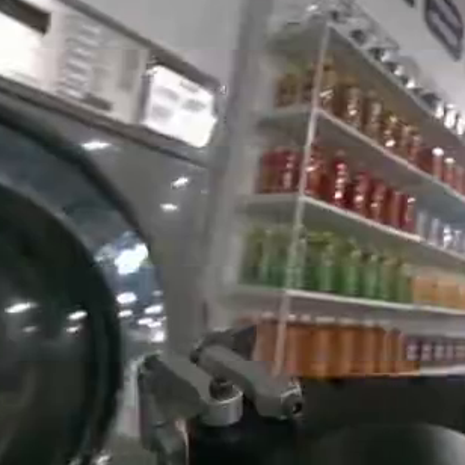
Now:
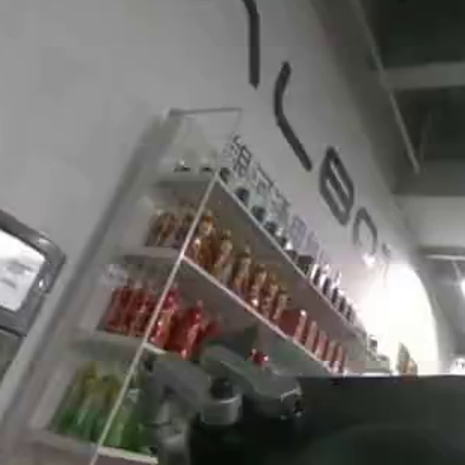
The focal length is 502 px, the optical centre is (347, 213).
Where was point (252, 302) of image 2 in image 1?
[389, 146]
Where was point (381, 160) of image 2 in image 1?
out of view
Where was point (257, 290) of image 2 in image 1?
[390, 135]
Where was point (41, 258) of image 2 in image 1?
[210, 95]
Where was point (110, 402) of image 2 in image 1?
[286, 253]
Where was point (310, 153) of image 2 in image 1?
out of view
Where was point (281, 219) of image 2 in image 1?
[395, 63]
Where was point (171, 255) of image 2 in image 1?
[302, 112]
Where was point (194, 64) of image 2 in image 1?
out of view
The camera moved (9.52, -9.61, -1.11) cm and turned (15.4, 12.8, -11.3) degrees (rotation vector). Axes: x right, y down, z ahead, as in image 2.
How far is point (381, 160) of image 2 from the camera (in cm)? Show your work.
In image 1: out of view, so can't triangulate
Depth ≈ 450.2 cm
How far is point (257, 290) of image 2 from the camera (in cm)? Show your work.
In image 1: (390, 135)
Lens distortion: small
Without the rotation = (390, 135) rotated by (-15.4, -12.8, 11.3) degrees = (279, 269)
Disparity in x = 279 - 257 = 22 px
Pixels from centre = 279 - 347 = -68 px
Depth = (focal length * move right - pixels from centre * move ahead) / disparity = (502 * 9.52 - (-68) * (-1.11)) / 22 = (4779.04 - 75.48) / 22 = 4703.56 / 22 = 213.8 cm
